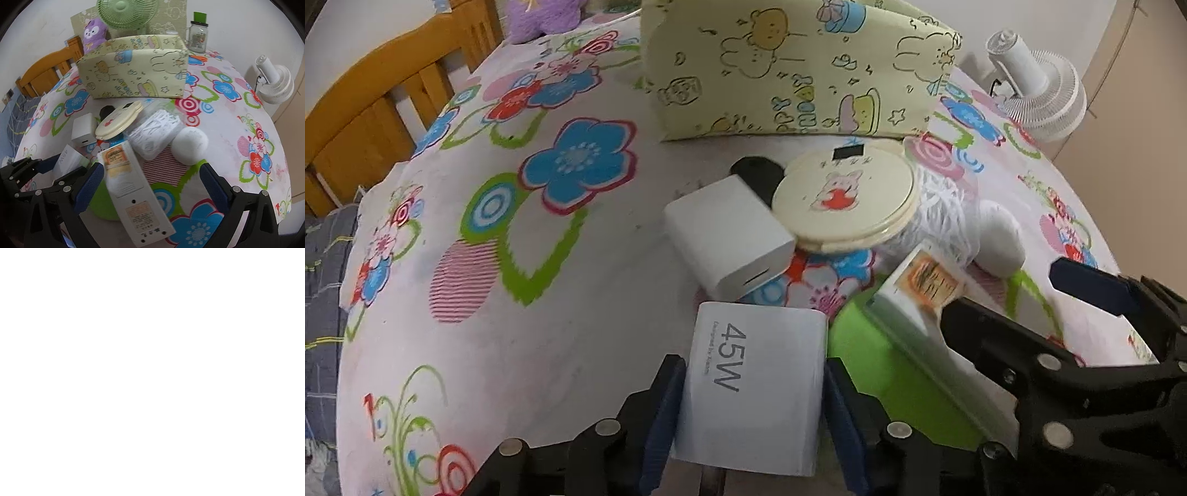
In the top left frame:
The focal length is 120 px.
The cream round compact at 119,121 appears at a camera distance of 15 cm.
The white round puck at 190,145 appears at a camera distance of 14 cm.
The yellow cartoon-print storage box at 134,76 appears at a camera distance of 18 cm.
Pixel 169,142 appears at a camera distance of 16 cm.
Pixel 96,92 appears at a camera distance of 22 cm.
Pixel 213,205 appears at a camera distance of 11 cm.
